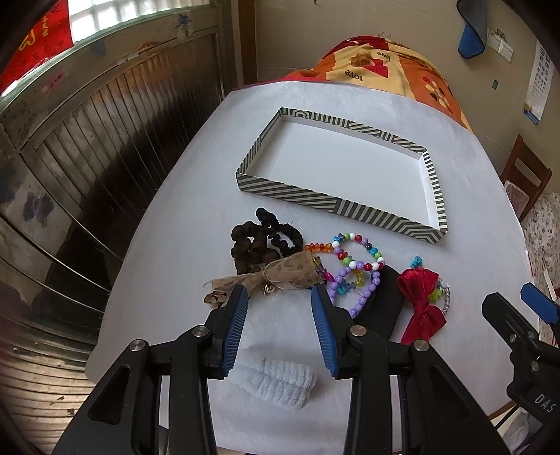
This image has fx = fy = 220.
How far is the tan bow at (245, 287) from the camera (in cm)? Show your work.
Physical size ≈ 13.4 cm
Edge pixels: (204, 301), (316, 265)
Size in pixels = √((316 - 204)² + (301 - 265)²) = 118 px
Depth = focal length × physical size / size in pixels = 220 × 13.4 / 118 = 25.0 cm
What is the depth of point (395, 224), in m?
0.277
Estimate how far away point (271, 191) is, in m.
0.307
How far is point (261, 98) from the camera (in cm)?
45.6
